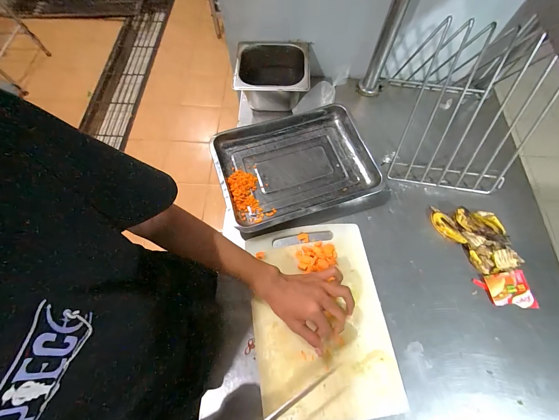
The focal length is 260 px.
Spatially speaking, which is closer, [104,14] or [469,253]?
[469,253]

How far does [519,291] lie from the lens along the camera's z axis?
0.495 meters

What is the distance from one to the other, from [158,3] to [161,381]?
2.417 metres

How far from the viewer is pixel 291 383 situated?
1.426ft

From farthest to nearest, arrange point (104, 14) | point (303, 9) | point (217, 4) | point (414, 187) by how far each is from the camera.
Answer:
point (104, 14)
point (217, 4)
point (303, 9)
point (414, 187)

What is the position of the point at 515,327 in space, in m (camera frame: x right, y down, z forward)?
(0.443, 0.220, 0.487)

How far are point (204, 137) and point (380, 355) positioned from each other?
1.522 meters

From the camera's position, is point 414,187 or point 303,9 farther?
point 303,9

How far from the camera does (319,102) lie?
25.32 inches

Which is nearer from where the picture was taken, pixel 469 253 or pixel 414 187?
pixel 469 253

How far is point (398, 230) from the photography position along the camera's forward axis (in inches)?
22.10

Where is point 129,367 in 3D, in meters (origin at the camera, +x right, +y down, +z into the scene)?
(-0.222, 0.233, 0.384)

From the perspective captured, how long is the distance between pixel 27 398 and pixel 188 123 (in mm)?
1683

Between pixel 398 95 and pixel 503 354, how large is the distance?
0.620m

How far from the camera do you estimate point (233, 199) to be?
56.2cm

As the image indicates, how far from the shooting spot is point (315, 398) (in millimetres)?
434

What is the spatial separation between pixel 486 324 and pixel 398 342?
171 mm

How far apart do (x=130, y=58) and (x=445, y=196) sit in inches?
90.76

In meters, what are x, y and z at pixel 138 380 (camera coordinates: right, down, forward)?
(-0.209, 0.252, 0.384)

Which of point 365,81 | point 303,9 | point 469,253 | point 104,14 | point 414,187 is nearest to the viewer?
point 469,253

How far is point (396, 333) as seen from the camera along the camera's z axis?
1.592 ft

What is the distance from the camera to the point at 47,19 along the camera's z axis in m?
1.910

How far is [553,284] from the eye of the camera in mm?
530
